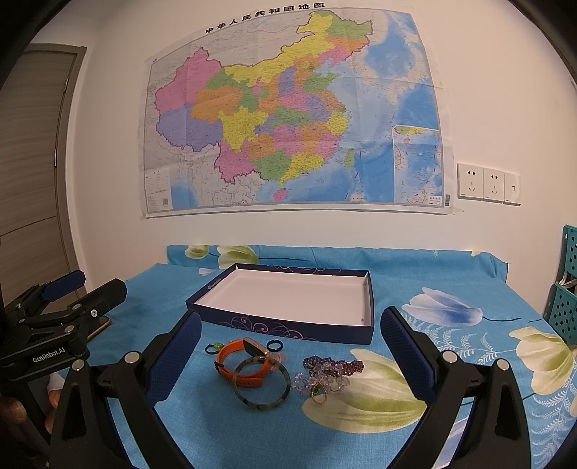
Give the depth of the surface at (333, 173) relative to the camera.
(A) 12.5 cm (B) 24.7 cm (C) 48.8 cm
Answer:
C
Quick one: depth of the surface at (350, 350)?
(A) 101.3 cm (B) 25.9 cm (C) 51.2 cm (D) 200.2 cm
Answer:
B
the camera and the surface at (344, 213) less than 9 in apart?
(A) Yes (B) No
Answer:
B
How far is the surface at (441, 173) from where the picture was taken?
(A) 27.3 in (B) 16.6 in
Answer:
B
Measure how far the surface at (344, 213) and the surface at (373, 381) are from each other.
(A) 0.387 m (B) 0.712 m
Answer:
A
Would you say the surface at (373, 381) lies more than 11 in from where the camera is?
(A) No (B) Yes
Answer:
A
